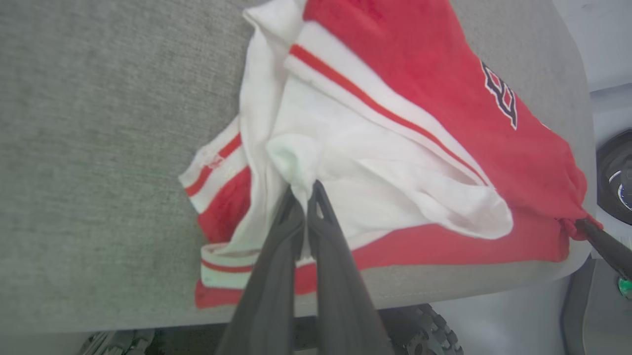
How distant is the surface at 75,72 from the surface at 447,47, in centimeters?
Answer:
19.1
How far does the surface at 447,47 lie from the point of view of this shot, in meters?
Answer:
0.155
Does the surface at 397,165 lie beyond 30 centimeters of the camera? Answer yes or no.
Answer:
No
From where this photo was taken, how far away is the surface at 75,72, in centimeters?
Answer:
7.8
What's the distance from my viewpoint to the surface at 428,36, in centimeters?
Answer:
14.5
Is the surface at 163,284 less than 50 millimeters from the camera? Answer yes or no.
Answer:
No
